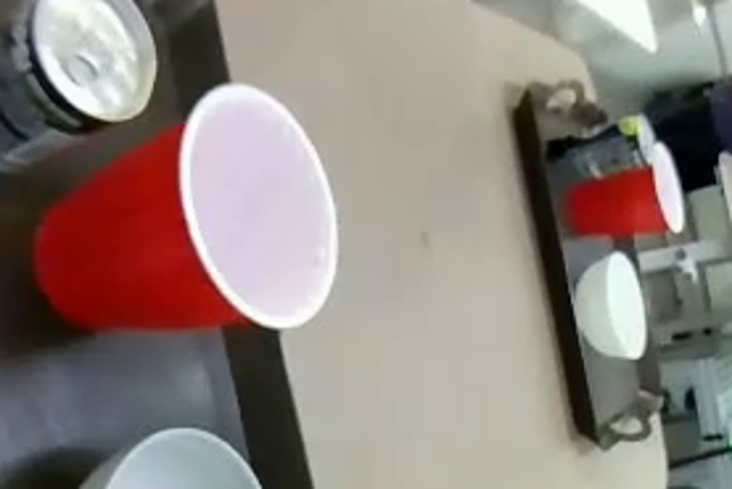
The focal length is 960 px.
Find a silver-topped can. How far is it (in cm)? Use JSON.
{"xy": [67, 67], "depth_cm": 27.7}
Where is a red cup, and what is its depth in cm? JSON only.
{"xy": [196, 231], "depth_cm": 33.9}
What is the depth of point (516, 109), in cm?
96.0
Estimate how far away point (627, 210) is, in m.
0.990
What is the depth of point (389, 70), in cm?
72.7
